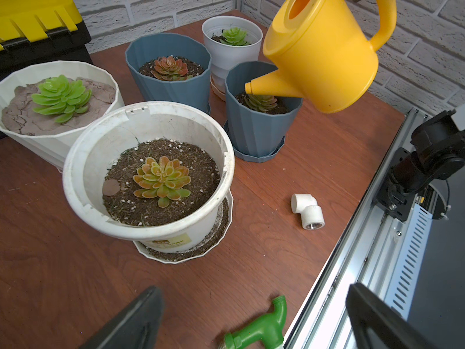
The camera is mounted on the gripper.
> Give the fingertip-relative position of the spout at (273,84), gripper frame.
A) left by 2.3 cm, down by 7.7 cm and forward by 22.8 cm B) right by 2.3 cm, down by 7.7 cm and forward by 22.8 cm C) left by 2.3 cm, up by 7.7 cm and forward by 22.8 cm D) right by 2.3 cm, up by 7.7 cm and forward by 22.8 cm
D
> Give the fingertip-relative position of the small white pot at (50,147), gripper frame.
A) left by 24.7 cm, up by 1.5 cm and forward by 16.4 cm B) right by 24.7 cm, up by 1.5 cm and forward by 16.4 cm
A
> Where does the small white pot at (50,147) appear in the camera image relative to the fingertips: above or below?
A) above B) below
A
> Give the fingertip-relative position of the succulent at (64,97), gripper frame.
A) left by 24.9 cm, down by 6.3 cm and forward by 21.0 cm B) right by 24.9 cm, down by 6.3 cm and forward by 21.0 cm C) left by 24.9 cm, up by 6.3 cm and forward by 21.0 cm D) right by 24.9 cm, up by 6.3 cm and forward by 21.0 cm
C
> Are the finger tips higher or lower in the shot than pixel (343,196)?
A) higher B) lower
B
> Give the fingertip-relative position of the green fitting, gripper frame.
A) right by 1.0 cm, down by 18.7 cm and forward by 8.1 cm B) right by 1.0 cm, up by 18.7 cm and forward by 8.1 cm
A
